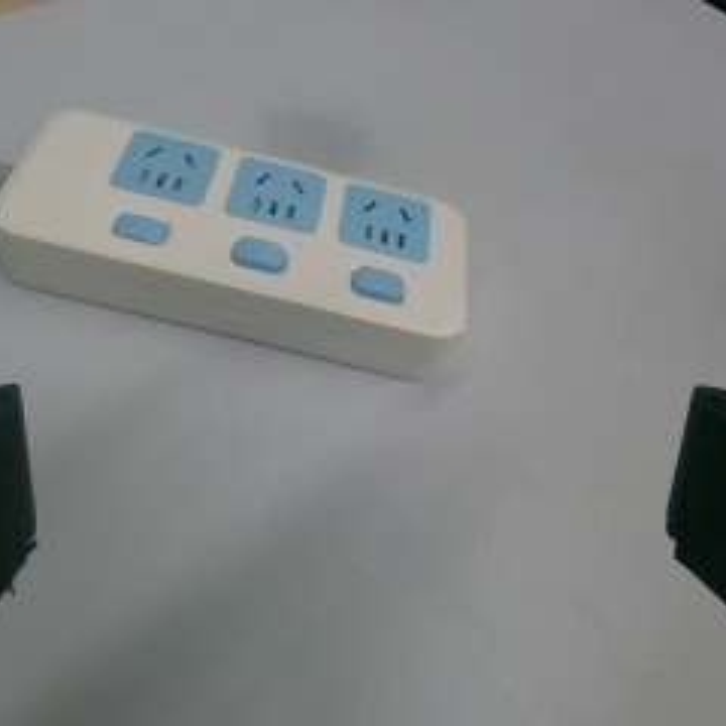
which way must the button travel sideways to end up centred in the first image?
Right
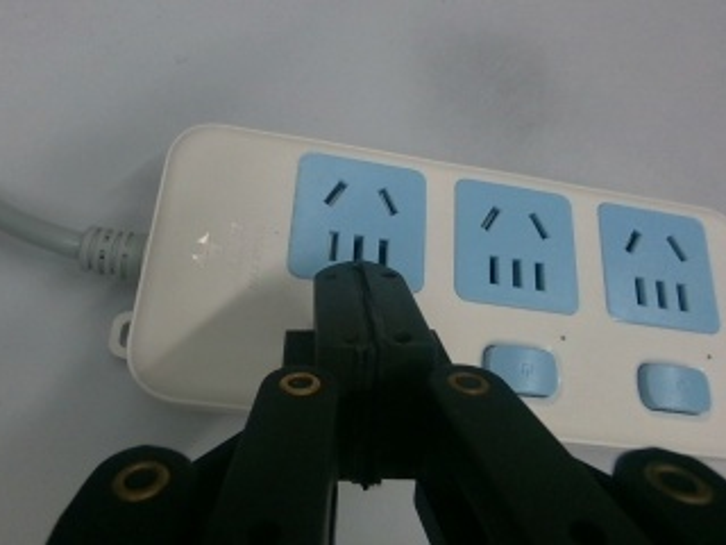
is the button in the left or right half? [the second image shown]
Right
